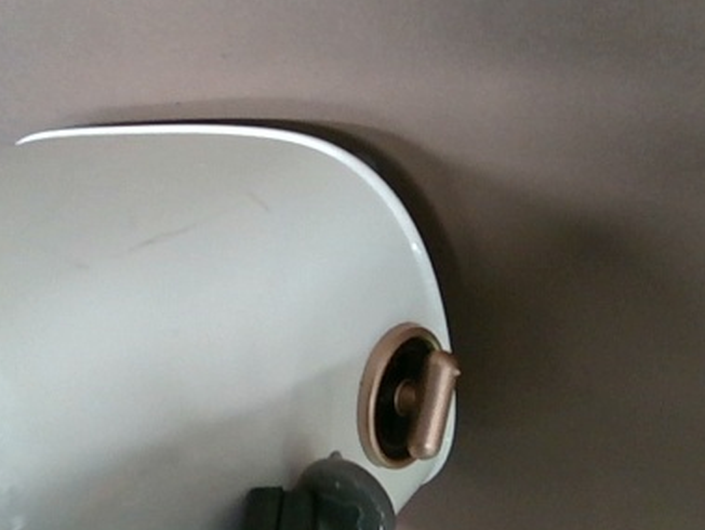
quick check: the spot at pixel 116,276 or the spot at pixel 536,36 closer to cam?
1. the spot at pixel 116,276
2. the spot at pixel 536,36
1
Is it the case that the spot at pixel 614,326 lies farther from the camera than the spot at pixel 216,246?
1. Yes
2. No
1
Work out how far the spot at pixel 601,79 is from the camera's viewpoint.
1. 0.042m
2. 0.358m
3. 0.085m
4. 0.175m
4
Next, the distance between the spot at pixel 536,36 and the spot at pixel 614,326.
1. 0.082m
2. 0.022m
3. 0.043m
1
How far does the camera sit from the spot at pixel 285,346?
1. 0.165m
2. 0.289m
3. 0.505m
1
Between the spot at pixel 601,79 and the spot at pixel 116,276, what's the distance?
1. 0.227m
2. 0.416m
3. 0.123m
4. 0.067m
3
